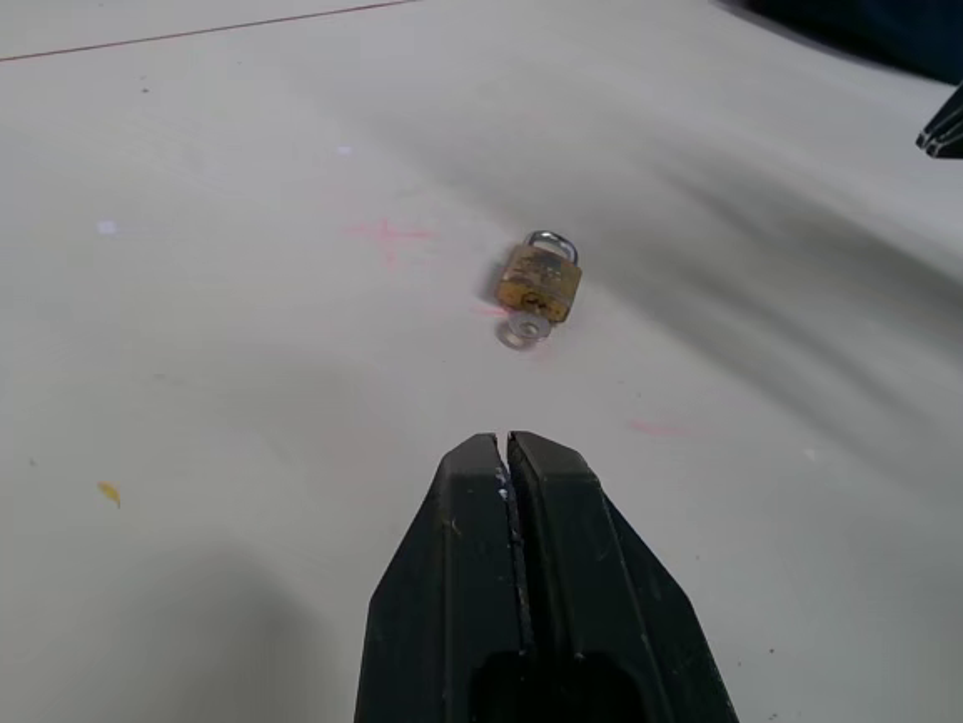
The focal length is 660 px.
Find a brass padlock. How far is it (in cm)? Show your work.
Location: (543, 274)
Opposite edges: (502, 277), (572, 300)
Size in the image = √((572 - 502)² + (300 - 277)²) = 74 px
True size ≈ 2.2 cm
Depth = focal length × true size / size in the image = 660 × 2.2 / 74 = 19.6 cm
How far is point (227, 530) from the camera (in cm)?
12.8
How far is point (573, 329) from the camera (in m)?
0.20
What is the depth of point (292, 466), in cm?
14.1
